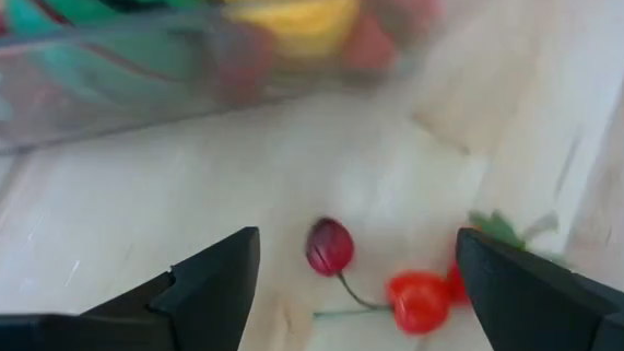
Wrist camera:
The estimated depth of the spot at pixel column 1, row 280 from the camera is 0.150 m.
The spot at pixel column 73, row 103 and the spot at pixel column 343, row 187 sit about 0.114 m from each other.
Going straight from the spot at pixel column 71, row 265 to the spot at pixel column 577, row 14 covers 0.264 m.
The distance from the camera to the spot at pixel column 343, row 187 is 0.158 m.
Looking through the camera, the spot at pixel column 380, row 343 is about 0.148 m away.
